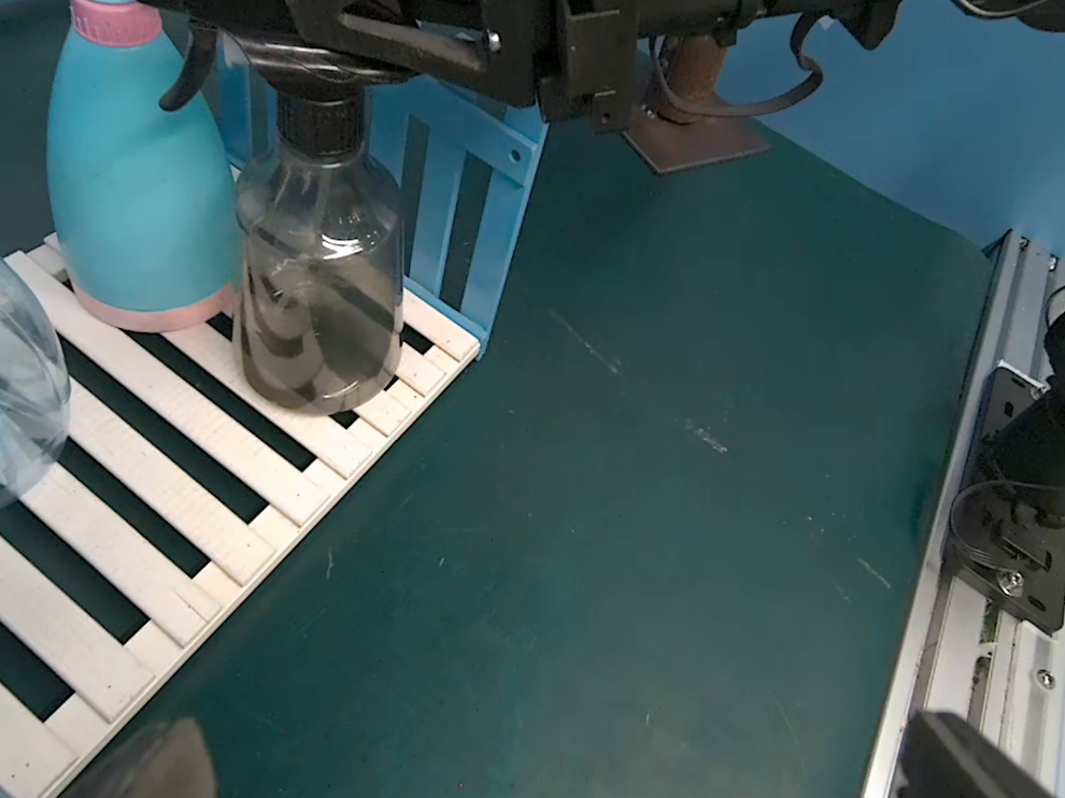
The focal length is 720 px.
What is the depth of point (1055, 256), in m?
0.65
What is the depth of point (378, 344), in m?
0.34
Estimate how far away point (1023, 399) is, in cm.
49.9
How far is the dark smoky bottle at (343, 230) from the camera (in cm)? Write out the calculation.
Real size ~ 6.4 cm
Edge pixels: (241, 227), (404, 232)
Size in the image = sqrt((404 - 241)**2 + (232 - 227)**2) = 163 px
Depth = focal length * real size / size in the image = 720 * 6.4 / 163 = 28.3 cm
